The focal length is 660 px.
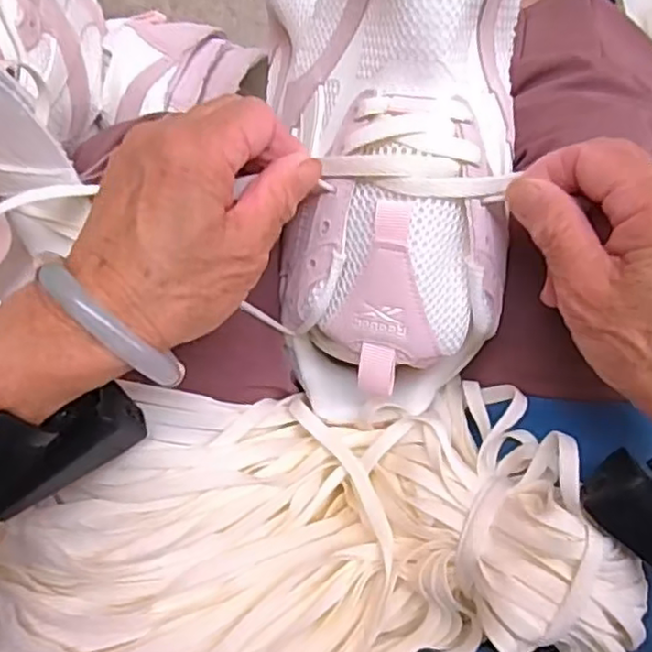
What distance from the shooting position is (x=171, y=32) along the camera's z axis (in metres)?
0.52

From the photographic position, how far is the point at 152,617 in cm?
29.2

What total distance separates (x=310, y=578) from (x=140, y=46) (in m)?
0.41

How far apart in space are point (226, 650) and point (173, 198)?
7.52 inches

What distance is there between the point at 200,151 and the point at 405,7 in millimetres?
106

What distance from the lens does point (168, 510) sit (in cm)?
30.8

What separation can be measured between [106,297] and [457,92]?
162 mm

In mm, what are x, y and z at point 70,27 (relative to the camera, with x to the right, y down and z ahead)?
(-185, -217, 501)

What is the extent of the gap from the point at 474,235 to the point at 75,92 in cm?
35.6

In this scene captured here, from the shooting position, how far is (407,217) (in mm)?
276

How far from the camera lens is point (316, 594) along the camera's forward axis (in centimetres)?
30.4

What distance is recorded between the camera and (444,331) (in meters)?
0.29

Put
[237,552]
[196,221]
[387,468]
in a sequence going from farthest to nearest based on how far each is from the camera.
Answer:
1. [387,468]
2. [237,552]
3. [196,221]

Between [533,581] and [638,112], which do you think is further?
[638,112]

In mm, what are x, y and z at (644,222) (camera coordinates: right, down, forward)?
(114, -37, 228)

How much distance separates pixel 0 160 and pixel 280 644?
0.26 m

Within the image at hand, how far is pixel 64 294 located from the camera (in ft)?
0.76

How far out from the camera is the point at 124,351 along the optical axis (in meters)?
0.24

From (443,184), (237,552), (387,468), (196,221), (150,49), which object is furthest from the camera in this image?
(150,49)

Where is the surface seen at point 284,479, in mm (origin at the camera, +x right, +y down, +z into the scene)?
(-20, 75, 324)

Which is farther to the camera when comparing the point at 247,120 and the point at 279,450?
the point at 279,450

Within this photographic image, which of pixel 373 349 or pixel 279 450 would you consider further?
pixel 279 450

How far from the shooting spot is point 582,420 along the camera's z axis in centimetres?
30.6
